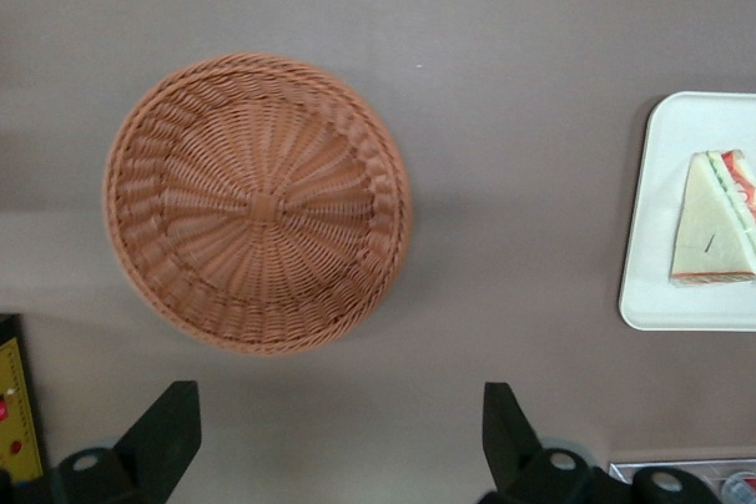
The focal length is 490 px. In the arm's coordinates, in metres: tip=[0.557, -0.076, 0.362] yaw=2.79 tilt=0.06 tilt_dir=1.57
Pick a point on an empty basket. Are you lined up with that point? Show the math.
Empty basket: pixel (260, 205)
Spot straight below the gripper: (360, 212)
Error right in the picture ≈ -0.104 m
Error up in the picture ≈ 0.010 m
Picture right, in the arm's axes = (cos(yaw), sin(yaw)) = (cos(2.79), sin(2.79)) = (-0.939, 0.344)
Picture up, in the arm's axes = (-sin(yaw), cos(yaw)) = (-0.344, -0.939)
Move = error right × picture right + error up × picture up = -0.104 × (-0.939, 0.344) + 0.010 × (-0.344, -0.939) = (0.094, -0.045) m
Goal = tip + move = (0.557, -0.076) + (0.094, -0.045) = (0.651, -0.121) m
Length of the move = √(0.094² + (-0.045)²) = 0.104 m
Lined up (within 0.02 m)? 0.104 ≥ 0.02, so no
